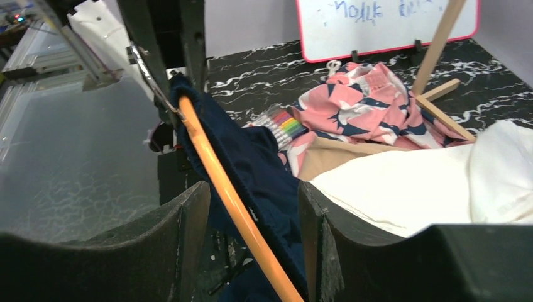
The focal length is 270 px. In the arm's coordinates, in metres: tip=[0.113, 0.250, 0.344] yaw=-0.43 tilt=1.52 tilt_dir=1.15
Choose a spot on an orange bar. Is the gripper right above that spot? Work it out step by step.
Orange bar: at (259, 248)
Going straight down, the gripper lands at: (265, 229)
Error right in the picture ~ -0.002 m
Error up in the picture ~ -0.020 m
Picture right, in the arm's axes = (cos(yaw), sin(yaw)) = (cos(-0.43), sin(-0.43)) = (0.909, -0.417)
Picture up, in the arm's axes = (-sin(yaw), cos(yaw)) = (0.417, 0.909)
Move = error right * picture right + error up * picture up = -0.002 * (0.909, -0.417) + (-0.020) * (0.417, 0.909) = (-0.010, -0.017) m
Target = tip + move = (0.113, 0.250) + (-0.010, -0.017) = (0.103, 0.233) m
Length of the move = sqrt((-0.010)**2 + (-0.017)**2) = 0.01972 m
Lined up (within 0.02 m)? 0.01972 < 0.02, so yes
